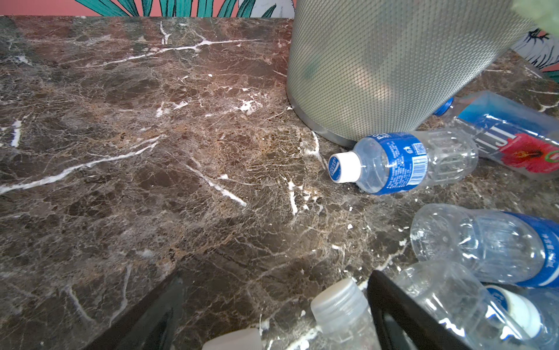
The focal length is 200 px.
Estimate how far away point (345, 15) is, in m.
0.174
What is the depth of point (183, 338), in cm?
15.7
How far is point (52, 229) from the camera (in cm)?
18.2
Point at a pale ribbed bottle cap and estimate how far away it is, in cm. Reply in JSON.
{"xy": [340, 304], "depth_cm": 13.7}
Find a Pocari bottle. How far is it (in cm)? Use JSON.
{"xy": [394, 162], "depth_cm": 19.3}
